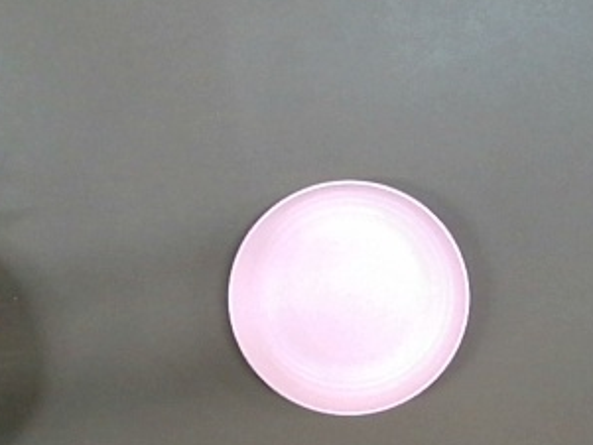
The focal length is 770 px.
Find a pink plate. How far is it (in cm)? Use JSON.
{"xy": [347, 286], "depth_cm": 63.7}
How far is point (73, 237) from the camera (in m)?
0.639
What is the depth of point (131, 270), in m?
0.644
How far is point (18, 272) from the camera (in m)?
0.644
